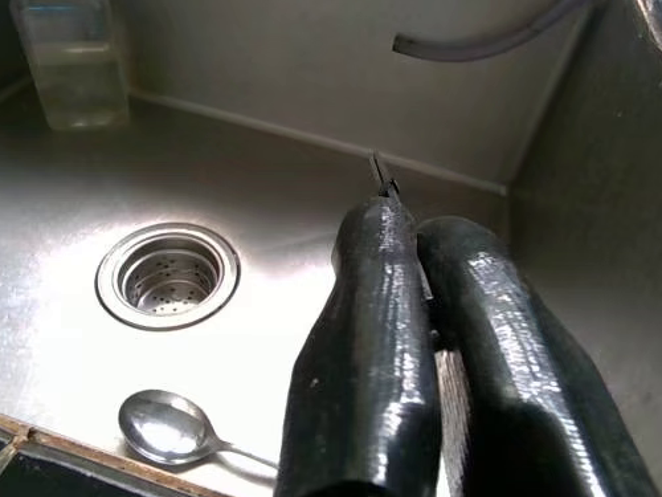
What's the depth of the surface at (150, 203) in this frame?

45.9cm

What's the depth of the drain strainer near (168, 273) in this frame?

42.6cm

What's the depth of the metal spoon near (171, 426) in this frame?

32.3cm

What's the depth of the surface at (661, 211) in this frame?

21.8cm

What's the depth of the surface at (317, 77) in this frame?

48.5cm

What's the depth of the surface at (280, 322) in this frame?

39.3cm

